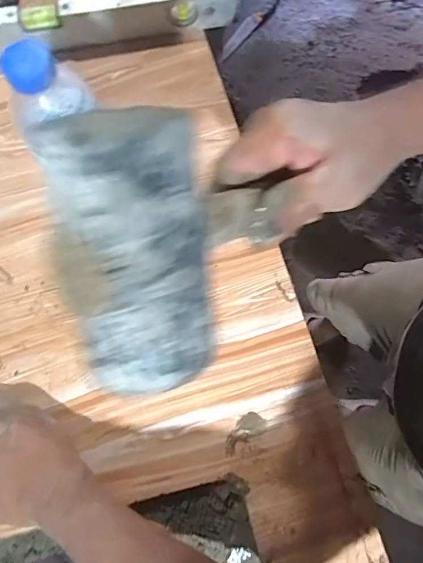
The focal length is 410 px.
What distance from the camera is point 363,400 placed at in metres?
1.331

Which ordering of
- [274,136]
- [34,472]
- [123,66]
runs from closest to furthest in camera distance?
[274,136] → [34,472] → [123,66]

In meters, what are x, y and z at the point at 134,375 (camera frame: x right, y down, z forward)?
(-0.031, 0.037, 0.165)

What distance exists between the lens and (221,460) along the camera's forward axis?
0.401 metres

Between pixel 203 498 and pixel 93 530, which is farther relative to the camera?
pixel 203 498

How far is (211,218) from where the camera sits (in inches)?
8.06

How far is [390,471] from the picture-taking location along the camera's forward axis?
666 mm

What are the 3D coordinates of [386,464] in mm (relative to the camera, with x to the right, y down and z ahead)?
(276, 290, 683)

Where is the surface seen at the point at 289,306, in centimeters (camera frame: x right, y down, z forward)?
(8.0, 2.5, 43.2)

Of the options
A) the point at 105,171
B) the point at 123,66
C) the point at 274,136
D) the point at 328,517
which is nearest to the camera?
the point at 105,171

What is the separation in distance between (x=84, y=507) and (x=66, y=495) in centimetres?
1.9

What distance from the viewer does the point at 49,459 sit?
351mm

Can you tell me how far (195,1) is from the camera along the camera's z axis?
1.529ft

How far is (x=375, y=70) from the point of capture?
4.801 feet

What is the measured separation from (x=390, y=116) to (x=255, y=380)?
0.873 ft

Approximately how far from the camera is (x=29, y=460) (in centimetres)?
35.1

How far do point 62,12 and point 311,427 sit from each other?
20.42 inches

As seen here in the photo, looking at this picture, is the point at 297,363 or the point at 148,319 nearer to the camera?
the point at 148,319

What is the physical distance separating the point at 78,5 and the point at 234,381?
447 millimetres

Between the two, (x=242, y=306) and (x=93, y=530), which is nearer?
(x=93, y=530)

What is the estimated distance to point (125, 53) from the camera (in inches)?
19.50

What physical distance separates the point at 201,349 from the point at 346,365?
4.153ft

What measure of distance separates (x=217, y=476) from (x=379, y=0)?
2080 mm
